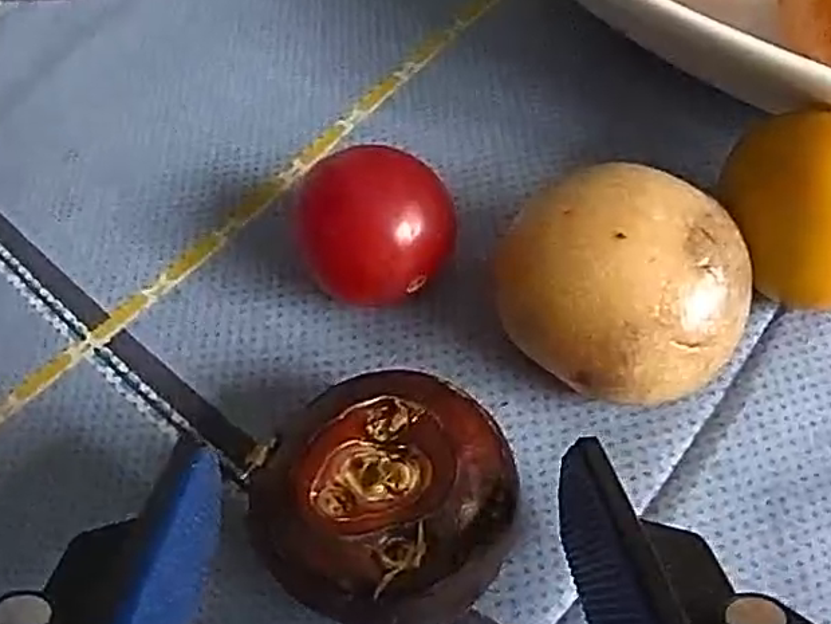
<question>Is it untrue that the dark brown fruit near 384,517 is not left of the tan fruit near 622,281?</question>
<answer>yes</answer>
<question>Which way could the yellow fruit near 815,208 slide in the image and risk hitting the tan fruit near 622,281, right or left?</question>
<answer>left</answer>
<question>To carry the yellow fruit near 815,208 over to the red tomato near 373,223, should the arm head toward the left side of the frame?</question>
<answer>yes</answer>
